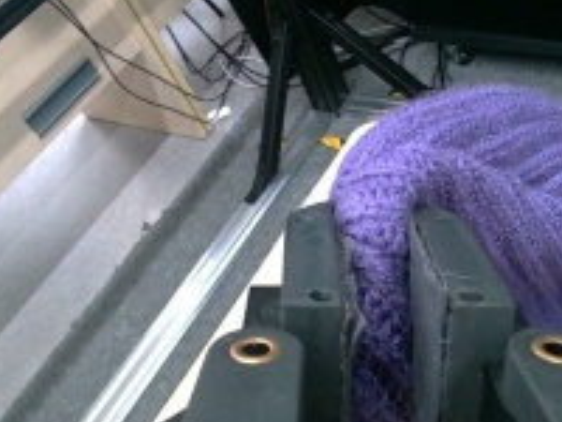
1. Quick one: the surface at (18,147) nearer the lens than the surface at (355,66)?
Yes.
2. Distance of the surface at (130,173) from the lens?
It's about 5.6 ft away.
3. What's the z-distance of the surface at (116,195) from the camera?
Around 5.5 ft.
